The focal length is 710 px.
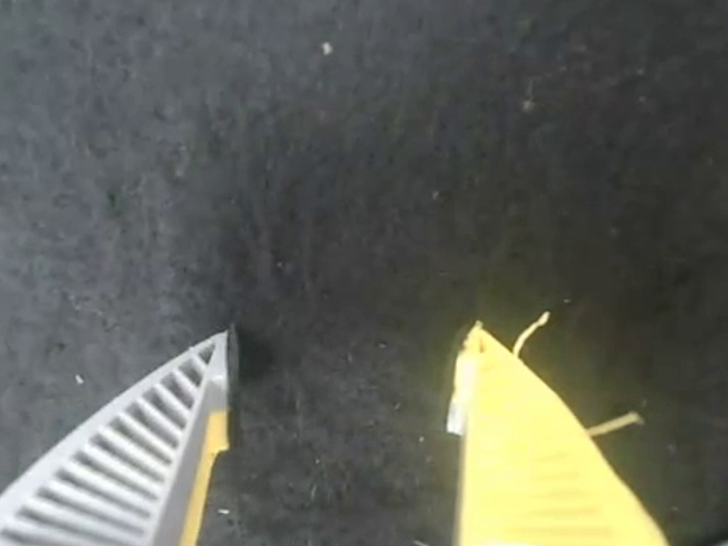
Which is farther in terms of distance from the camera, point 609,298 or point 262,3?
point 609,298

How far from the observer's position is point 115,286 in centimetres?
11.0

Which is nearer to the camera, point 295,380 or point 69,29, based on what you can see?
point 69,29

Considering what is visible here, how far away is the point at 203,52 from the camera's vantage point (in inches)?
3.86

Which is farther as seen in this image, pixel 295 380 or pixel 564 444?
pixel 295 380

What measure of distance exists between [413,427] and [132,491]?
54 millimetres

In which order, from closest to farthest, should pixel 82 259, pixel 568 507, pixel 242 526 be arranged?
pixel 568 507 → pixel 82 259 → pixel 242 526

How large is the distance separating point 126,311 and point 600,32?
0.270 ft

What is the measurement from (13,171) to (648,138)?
95mm

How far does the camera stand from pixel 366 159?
107 millimetres

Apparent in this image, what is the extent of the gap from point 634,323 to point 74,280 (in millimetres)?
91

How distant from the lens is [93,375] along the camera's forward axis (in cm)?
11.5

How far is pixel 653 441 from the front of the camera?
5.22 inches

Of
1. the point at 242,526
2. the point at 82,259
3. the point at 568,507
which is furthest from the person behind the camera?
the point at 242,526

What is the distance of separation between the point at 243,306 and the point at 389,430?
3.4 centimetres

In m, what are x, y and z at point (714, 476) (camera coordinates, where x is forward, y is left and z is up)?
(0.137, -0.064, -0.037)

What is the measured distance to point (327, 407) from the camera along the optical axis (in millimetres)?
122

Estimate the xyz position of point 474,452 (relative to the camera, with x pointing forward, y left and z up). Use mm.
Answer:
(96, -14, -23)

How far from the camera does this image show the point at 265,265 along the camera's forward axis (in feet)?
0.36

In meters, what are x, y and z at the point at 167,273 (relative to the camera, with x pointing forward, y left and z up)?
(0.110, 0.031, 0.000)

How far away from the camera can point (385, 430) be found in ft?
0.41

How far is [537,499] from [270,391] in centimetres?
4.9

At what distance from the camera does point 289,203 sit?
108 mm
